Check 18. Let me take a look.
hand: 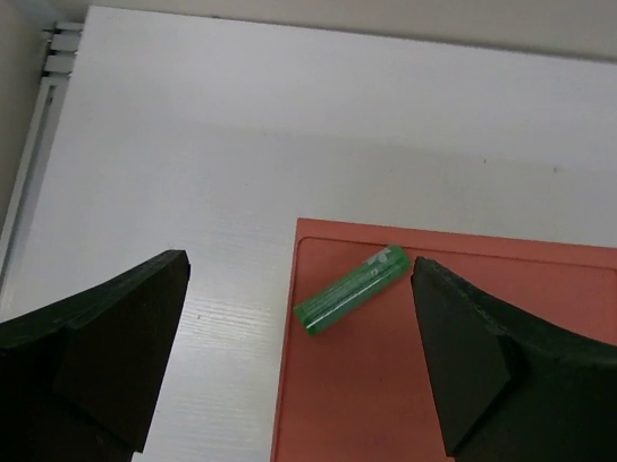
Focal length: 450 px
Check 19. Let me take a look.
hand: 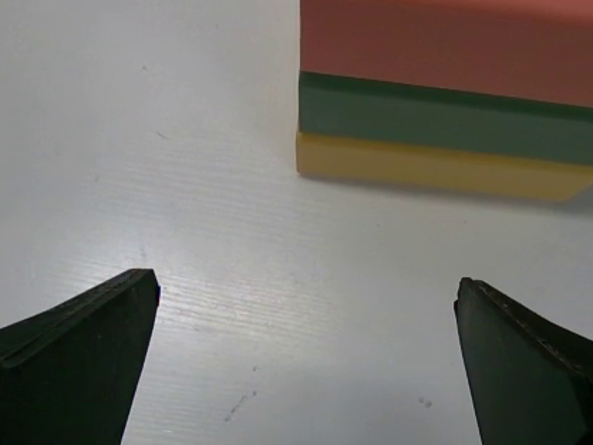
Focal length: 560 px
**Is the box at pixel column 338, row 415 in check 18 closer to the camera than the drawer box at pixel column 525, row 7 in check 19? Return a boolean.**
False

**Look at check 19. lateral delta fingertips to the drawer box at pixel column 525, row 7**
Right: 0.078 m

